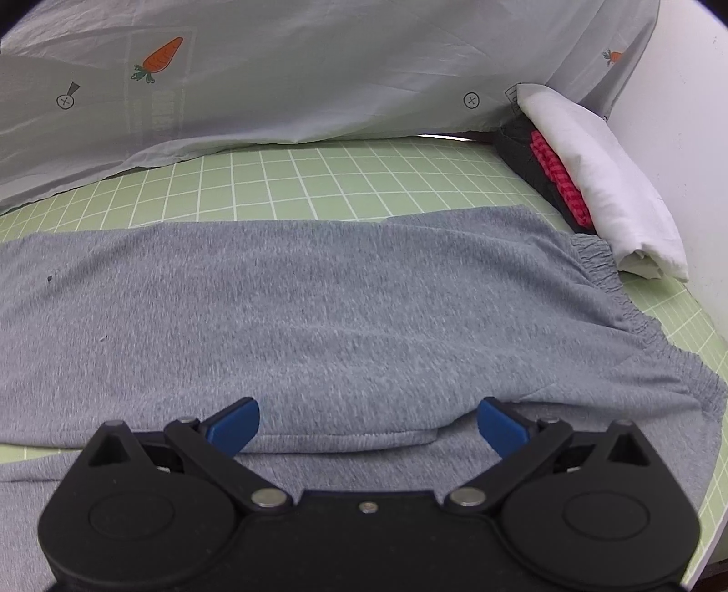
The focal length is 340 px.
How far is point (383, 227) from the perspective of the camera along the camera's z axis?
0.857 feet

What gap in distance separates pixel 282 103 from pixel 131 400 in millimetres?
366

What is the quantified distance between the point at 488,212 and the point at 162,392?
1.095 ft

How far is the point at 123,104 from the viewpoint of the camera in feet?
0.845

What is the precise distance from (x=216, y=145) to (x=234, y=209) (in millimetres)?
141

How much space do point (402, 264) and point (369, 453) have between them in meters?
0.144

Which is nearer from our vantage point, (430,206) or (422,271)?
(422,271)

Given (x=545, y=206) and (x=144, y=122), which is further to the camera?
(x=545, y=206)

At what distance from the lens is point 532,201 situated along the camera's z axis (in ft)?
1.362

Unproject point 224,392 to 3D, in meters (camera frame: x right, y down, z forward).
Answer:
(-0.081, 0.042, 0.171)

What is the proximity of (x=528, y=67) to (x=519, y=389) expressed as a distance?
19.20 inches

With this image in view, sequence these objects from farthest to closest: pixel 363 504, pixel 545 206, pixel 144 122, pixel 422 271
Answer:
pixel 545 206 → pixel 144 122 → pixel 422 271 → pixel 363 504

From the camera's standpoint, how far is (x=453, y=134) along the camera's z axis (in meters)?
0.496

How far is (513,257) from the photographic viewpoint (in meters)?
0.271

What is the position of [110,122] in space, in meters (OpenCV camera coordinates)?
(-0.318, -0.237, 0.269)

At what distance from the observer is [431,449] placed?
176 millimetres

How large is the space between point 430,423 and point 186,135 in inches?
16.69

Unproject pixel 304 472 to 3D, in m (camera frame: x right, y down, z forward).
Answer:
(-0.034, 0.080, 0.159)

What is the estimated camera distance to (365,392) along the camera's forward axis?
0.186m

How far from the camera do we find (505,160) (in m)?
0.474

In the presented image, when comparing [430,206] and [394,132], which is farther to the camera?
[394,132]

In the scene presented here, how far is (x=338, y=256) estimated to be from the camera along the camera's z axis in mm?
250

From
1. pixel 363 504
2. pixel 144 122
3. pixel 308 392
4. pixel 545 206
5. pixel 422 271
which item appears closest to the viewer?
pixel 363 504
